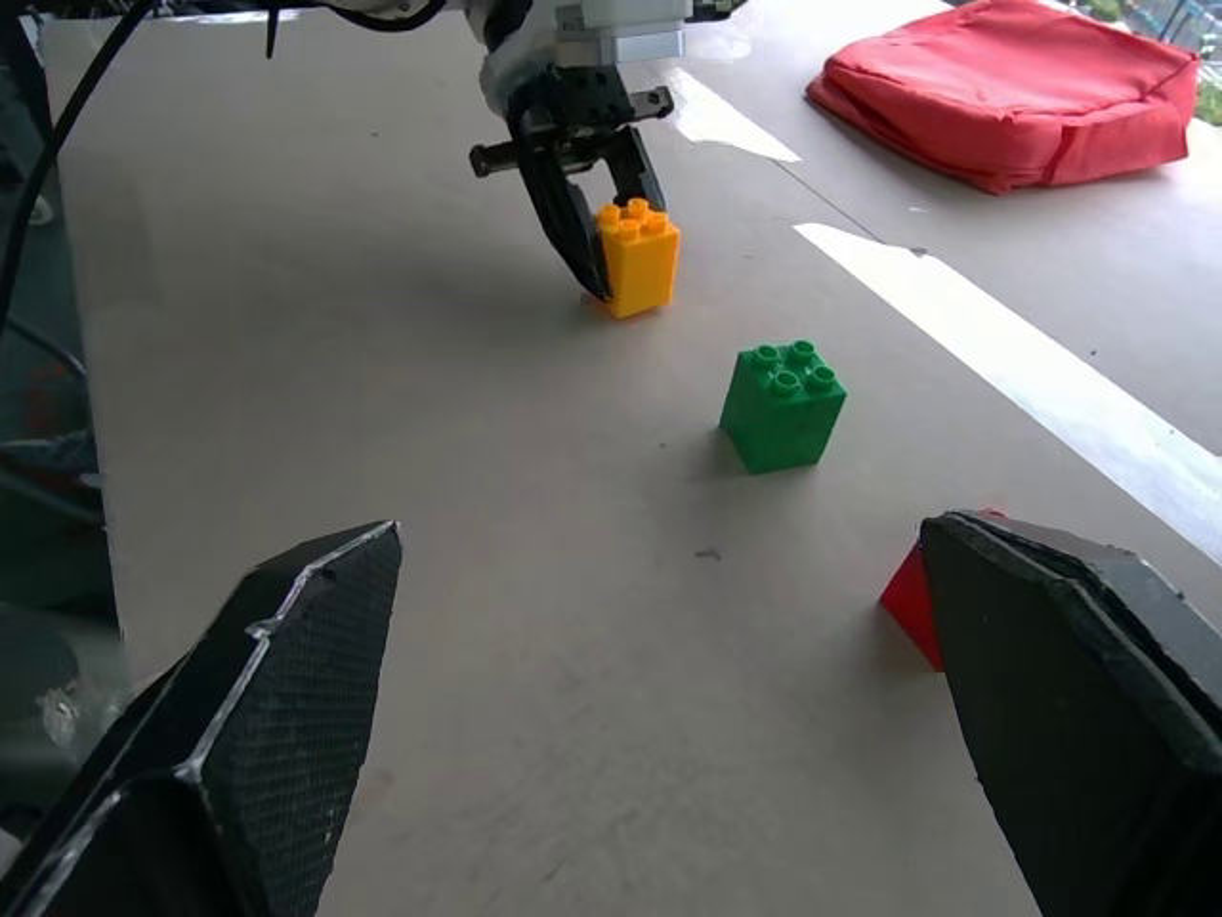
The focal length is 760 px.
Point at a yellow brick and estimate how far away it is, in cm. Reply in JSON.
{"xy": [638, 237], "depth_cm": 33.3}
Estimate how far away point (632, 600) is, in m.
0.250
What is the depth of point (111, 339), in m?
0.316
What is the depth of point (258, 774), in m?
0.063
